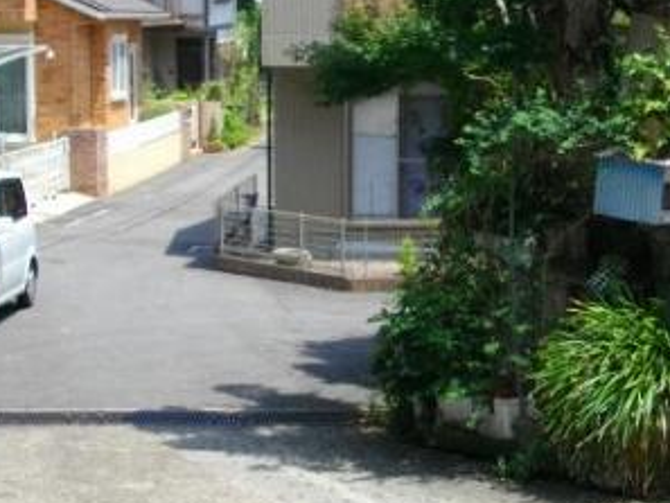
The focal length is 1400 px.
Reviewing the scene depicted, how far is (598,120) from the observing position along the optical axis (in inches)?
351

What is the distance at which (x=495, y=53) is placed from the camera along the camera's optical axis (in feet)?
35.7

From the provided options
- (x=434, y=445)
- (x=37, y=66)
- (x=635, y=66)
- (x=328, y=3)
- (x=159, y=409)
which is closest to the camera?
(x=635, y=66)

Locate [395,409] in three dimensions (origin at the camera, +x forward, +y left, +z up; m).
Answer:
(10.70, -0.46, -1.19)

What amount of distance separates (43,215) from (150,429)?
1741 cm

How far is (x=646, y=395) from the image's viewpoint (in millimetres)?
8072

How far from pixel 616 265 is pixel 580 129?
3.18 feet

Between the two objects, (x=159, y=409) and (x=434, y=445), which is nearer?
(x=434, y=445)

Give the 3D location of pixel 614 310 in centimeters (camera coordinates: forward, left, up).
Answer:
(872, -175, -37)

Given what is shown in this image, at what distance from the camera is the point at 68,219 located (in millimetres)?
27925

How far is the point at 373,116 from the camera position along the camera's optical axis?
2333 centimetres

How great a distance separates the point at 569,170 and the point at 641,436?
2.27 meters

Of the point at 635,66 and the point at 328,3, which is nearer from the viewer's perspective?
the point at 635,66

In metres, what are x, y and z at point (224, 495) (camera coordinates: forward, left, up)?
(8.96, 0.68, -1.52)

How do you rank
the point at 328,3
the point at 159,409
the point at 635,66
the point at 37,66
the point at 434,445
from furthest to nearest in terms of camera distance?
the point at 37,66
the point at 328,3
the point at 159,409
the point at 434,445
the point at 635,66

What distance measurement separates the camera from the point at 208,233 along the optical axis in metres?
26.4

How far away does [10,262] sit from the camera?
1751 centimetres

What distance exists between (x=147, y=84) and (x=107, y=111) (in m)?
8.00

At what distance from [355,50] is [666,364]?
5483 mm

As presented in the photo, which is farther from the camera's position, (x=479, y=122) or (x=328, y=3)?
(x=328, y=3)

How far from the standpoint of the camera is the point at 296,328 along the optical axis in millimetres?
17272

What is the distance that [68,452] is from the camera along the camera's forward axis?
34.8ft

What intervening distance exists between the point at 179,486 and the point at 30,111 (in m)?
24.3
